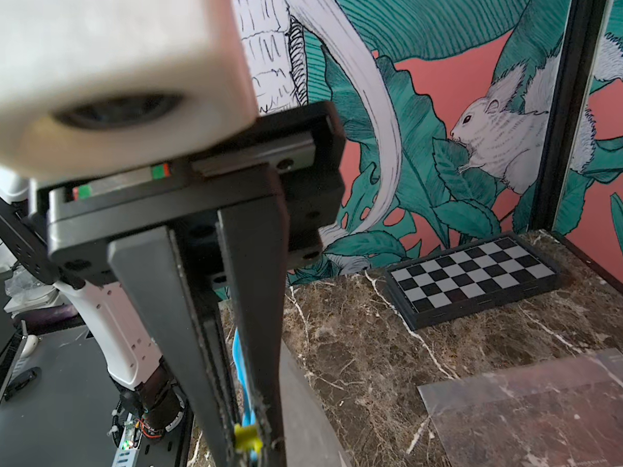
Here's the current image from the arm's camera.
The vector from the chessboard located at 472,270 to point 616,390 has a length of 23.2 centimetres.
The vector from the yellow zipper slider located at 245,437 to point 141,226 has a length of 6.3 centimetres.
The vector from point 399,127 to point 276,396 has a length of 64.9 centimetres.
